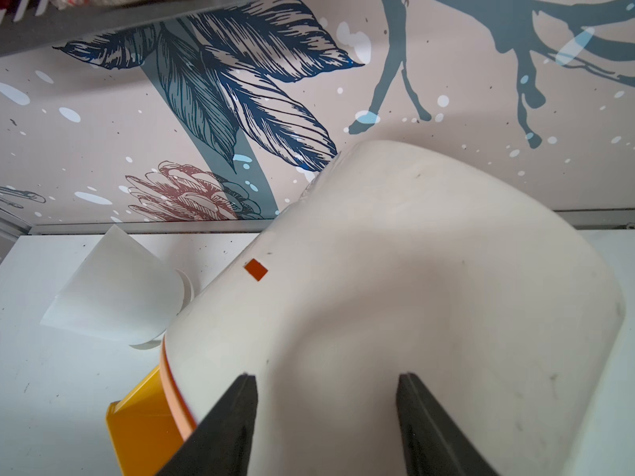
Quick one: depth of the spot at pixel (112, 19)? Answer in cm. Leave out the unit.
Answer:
10.5
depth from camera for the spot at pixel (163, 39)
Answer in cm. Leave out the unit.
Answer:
28.3
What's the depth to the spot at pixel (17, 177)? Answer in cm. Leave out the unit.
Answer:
50.2
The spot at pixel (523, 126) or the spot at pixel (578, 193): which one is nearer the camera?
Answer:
spot at pixel (523, 126)
